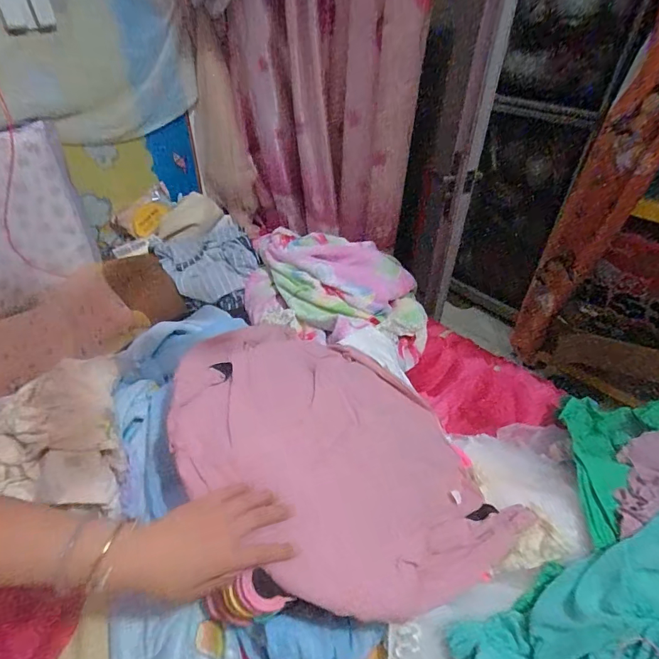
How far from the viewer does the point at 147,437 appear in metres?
0.623

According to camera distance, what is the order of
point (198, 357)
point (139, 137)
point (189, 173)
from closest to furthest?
point (198, 357), point (139, 137), point (189, 173)

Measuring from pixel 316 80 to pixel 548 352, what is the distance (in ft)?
4.300

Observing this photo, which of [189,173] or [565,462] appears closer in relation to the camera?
[565,462]

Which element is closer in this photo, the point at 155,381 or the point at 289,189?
the point at 155,381

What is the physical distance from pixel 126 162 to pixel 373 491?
106.1 centimetres

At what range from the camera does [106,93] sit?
0.993m

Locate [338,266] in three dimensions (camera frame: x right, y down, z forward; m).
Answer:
(0.020, -0.142, 0.920)

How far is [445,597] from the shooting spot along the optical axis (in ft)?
1.497

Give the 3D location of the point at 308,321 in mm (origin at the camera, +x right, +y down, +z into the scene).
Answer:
(-45, -18, 873)

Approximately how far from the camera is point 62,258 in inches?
40.43

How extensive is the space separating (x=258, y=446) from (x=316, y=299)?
0.450 m

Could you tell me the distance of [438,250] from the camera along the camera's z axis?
48.22 inches

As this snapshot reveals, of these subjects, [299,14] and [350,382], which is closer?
[350,382]

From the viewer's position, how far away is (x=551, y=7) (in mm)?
1285

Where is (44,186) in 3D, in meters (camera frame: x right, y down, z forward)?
(-0.661, -0.331, 0.948)

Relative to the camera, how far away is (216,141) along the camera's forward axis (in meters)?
1.197

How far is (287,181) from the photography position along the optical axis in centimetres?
121.2

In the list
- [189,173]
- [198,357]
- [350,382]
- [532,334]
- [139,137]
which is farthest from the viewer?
[532,334]

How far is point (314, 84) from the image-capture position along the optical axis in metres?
1.024

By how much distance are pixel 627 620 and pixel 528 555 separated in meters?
0.107

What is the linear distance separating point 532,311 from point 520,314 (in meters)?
0.051

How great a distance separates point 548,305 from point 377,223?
932mm
